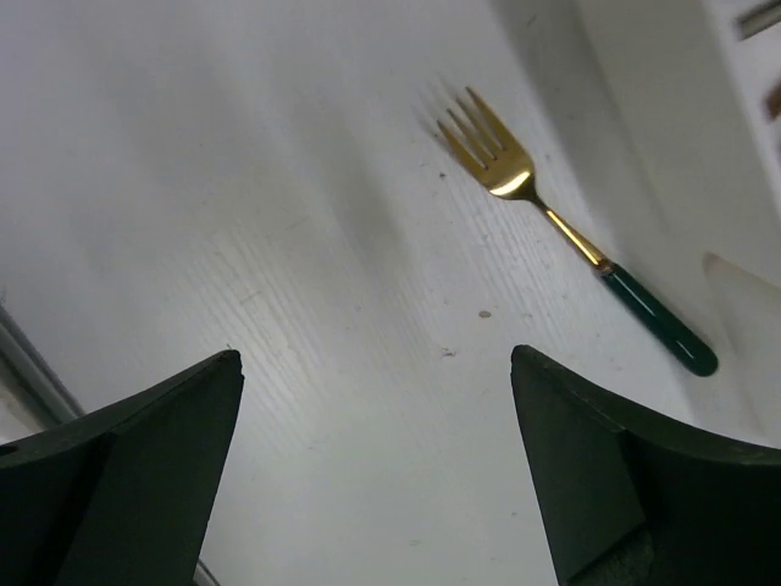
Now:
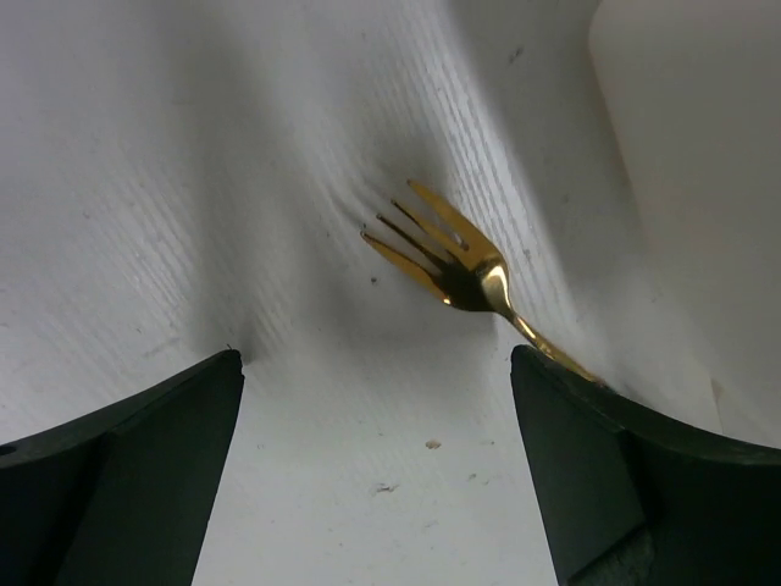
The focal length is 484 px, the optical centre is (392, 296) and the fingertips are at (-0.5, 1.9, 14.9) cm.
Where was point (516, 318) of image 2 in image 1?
[544, 208]
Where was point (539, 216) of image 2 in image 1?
[553, 128]
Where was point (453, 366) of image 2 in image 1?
[499, 245]
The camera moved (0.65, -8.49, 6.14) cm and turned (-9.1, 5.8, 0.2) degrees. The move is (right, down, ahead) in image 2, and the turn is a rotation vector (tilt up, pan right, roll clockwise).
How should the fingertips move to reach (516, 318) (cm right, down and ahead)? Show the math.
Same point in image 1: (544, 208)
Lens distortion: small
Without the rotation = (544, 208) rotated by (9.1, -5.8, -0.2) degrees = (496, 129)
Disparity in y = 129 - 318 = -189 px
Pixels from centre = 129 - 296 = -167 px
Depth = (focal length * move down - pixels from centre * move ahead) / disparity = (484 * (-8.49) - (-167) * 6.14) / (-189) = (-4109.16 - (-1025.38)) / (-189) = -3083.78 / (-189) = 16.3 cm
Right of the camera = (x - centre x) * depth / focal length = (516 - 392) * 16.3 / 484 = 4.2 cm
Down from the camera = (y - centre y) * depth / focal length = (318 - 296) * 16.3 / 484 = 0.7 cm
Offset = (right, down, depth) - fingertips = (4.2, 0.7, 16.3) - (-0.5, 1.9, 14.9) = (4.7, -1.2, 1.4) cm
Between the fingers? no
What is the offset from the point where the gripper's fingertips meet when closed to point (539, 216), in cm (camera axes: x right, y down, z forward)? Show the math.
Same point in image 1: (553, 128)
Lens distortion: small
Without the rotation = (553, 128) rotated by (9.1, -5.8, -0.2) degrees = (509, 42)
Disparity in y = 42 - 216 = -174 px
Pixels from centre = 42 - 296 = -254 px
Depth = (focal length * move down - pixels from centre * move ahead) / disparity = (484 * (-8.49) - (-254) * 6.14) / (-174) = (-4109.16 - (-1559.56)) / (-174) = -2549.6 / (-174) = 14.7 cm
Right of the camera = (x - centre x) * depth / focal length = (539 - 392) * 14.7 / 484 = 4.5 cm
Down from the camera = (y - centre y) * depth / focal length = (216 - 296) * 14.7 / 484 = -2.4 cm
Offset = (right, down, depth) - fingertips = (4.5, -2.4, 14.7) - (-0.5, 1.9, 14.9) = (5.0, -4.3, -0.2) cm
Between the fingers? no
